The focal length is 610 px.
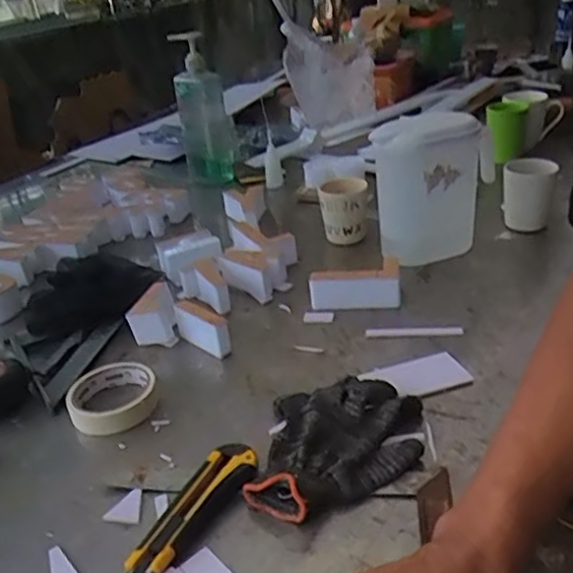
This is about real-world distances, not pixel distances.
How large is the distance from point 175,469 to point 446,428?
251mm

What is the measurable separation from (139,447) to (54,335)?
0.874 feet

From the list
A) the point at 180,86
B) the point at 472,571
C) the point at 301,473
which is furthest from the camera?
the point at 180,86

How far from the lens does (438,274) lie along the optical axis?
2.715ft

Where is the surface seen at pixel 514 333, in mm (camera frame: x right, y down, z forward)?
(260, 53, 698)

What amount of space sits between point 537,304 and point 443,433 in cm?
26.6

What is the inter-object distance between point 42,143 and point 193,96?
1207mm

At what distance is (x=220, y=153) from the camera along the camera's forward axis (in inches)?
48.42

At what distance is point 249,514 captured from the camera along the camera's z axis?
50.6 cm

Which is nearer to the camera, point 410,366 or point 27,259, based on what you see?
point 410,366

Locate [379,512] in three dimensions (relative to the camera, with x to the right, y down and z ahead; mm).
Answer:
(74, 181, 490)

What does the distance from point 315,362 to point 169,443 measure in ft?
0.611

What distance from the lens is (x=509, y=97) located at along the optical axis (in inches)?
48.60

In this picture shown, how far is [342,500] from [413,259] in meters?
0.403

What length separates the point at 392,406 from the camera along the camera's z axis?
0.569 m

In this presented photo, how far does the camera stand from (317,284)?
76.6 centimetres

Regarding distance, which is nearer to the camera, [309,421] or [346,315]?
[309,421]

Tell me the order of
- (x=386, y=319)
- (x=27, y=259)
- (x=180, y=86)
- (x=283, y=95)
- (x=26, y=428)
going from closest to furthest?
(x=26, y=428), (x=386, y=319), (x=27, y=259), (x=180, y=86), (x=283, y=95)

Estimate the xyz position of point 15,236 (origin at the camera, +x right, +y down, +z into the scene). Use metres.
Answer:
(-0.450, -0.083, 1.017)

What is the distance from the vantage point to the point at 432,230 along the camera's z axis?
2.677ft

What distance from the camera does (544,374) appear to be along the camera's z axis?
398 mm

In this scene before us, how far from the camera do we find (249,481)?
51.8 centimetres
